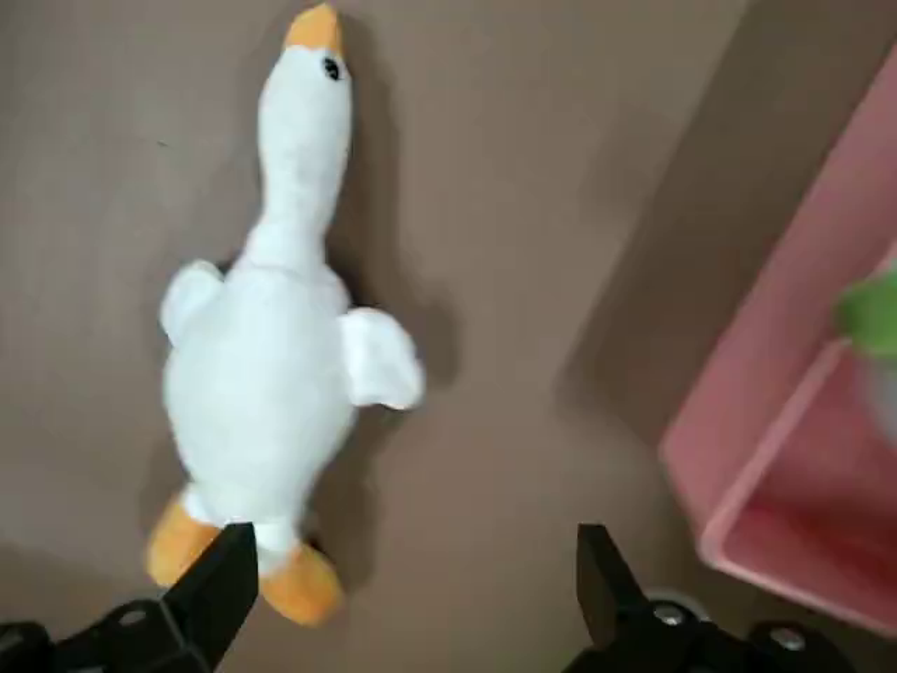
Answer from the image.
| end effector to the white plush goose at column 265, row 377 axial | 5 in |
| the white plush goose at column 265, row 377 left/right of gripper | Left |
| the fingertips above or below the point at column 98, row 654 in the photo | Above |
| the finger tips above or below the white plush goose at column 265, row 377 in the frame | Below |
